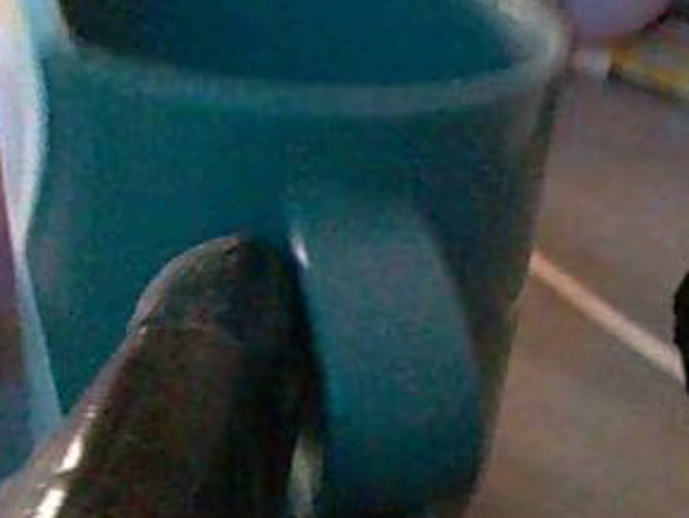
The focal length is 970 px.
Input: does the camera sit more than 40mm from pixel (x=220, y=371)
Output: Yes.
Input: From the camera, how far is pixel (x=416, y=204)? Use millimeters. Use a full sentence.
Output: The depth of pixel (x=416, y=204) is 99mm.
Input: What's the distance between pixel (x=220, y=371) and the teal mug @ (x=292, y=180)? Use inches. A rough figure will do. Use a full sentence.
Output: Going straight from pixel (x=220, y=371) to the teal mug @ (x=292, y=180) covers 1in.
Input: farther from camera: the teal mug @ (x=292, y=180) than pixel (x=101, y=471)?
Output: Yes.
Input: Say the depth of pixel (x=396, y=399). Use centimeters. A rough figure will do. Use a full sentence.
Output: The camera is separated from pixel (x=396, y=399) by 8cm.
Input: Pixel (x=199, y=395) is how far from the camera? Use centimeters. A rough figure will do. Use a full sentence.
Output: The distance from the camera to pixel (x=199, y=395) is 7cm.
